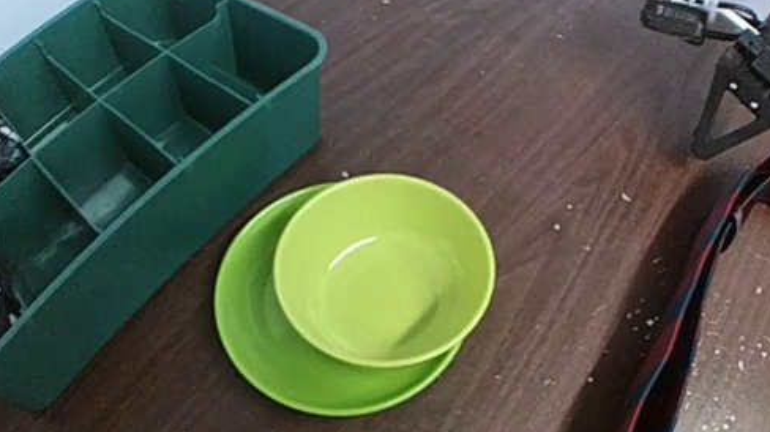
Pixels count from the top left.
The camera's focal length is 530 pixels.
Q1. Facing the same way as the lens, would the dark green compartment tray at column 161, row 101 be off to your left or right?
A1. left

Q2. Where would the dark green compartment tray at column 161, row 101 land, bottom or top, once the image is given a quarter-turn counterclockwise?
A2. bottom

